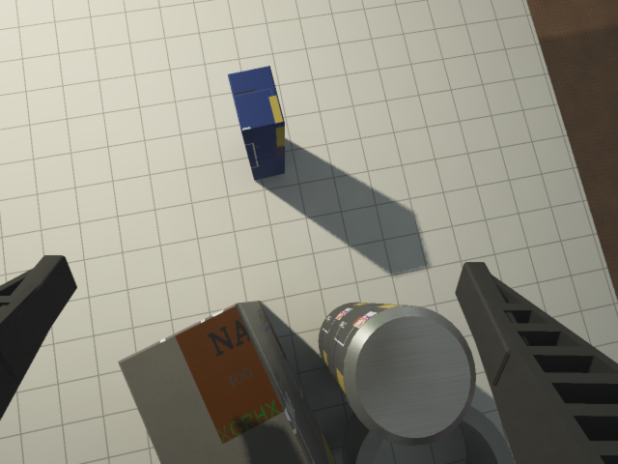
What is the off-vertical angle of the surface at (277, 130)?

0 degrees

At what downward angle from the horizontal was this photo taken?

80 degrees

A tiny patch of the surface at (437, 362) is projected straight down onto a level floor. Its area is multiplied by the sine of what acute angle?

90 degrees

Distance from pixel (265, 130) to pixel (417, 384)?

14.4 centimetres

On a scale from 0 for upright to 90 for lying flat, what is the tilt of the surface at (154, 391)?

90 degrees

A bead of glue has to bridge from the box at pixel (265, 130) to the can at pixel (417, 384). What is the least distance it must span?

10.4 centimetres

